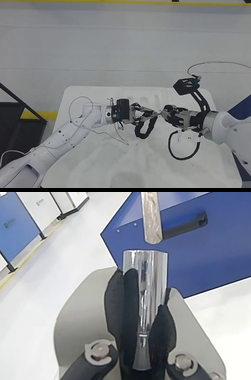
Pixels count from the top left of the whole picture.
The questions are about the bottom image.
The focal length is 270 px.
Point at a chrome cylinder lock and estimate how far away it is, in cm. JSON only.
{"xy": [143, 274], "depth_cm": 11.3}
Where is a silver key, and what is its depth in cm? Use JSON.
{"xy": [152, 209], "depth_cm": 12.3}
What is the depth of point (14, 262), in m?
4.512
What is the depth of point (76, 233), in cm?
448.6
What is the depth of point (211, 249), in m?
0.671
